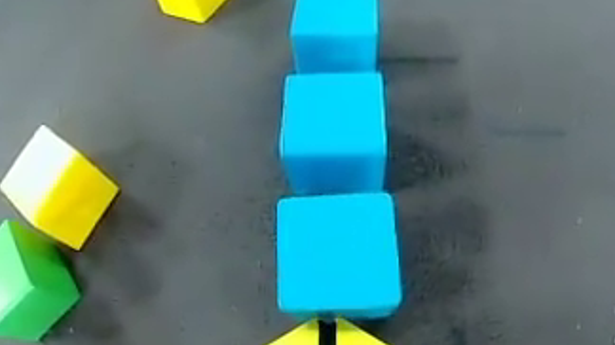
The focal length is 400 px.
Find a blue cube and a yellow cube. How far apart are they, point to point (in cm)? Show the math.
Blue cube: at (336, 239), depth ~ 9.8 cm
Yellow cube: at (57, 190), depth ~ 10.9 cm
Difference across the image ~ 9.4 cm
Depth difference = 10.9 - 9.8 = 1.1 cm
Total distance = sqrt(difference across the image**2 + depth difference**2) = sqrt(9.4**2 + 1.1**2) = 9.5 cm
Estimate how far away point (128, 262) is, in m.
0.127
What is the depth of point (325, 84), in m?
0.120
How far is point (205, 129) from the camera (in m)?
0.149
